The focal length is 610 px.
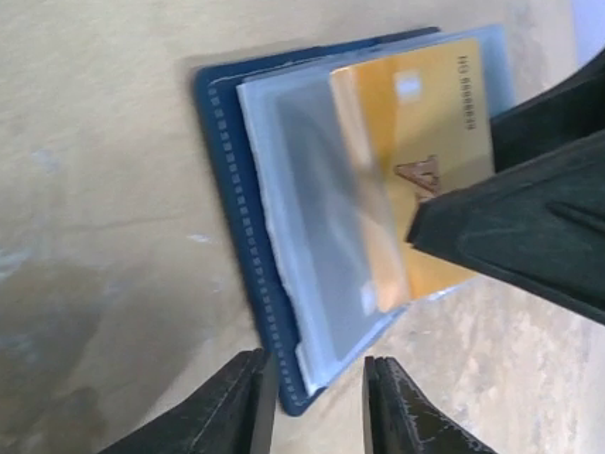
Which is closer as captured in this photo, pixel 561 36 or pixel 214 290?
pixel 214 290

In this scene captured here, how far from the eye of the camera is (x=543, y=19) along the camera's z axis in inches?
16.99

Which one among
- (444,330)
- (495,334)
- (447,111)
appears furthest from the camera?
(495,334)

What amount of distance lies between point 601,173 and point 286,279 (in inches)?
3.61

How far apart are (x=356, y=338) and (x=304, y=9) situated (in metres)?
0.111

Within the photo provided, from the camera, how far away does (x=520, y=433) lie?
1.155 ft

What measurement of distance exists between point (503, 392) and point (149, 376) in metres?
0.248

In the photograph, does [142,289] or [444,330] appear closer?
[142,289]

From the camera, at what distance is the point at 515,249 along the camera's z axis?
163 millimetres

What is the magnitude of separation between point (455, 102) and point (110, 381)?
0.143m

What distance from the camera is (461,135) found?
0.214 meters

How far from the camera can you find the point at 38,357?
0.127m

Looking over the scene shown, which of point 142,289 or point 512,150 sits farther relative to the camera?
point 512,150

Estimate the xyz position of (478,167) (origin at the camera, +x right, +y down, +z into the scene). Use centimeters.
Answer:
(6.4, -2.1, 21.9)

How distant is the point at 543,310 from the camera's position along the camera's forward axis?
40.1cm

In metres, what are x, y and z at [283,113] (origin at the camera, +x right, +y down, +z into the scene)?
(-0.005, -0.032, 0.180)

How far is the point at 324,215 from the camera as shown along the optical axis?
192 millimetres

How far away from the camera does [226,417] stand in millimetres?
98

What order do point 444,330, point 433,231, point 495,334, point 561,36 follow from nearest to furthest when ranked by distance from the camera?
1. point 433,231
2. point 444,330
3. point 495,334
4. point 561,36

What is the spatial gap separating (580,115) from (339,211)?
95 mm

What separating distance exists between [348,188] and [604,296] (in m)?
0.085

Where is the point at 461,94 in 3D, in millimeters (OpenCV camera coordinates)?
(56, -46, 211)

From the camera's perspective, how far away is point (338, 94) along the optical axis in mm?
195
